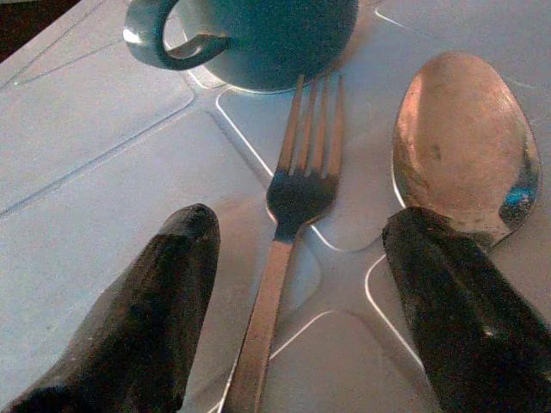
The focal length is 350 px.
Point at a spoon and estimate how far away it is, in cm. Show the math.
Pixel: (465, 145)
Endpoints: (399, 109), (539, 182)
Size in the image = sqrt((539 - 399)^2 + (182 - 109)^2) = 158 px
Physical size ≈ 4.5 cm
Depth = focal length * physical size / size in the image = 350 * 4.5 / 158 = 10.0 cm
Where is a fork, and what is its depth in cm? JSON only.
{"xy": [288, 249], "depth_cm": 10.2}
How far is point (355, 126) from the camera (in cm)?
13.0
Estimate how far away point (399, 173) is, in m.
0.11
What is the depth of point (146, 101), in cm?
16.1
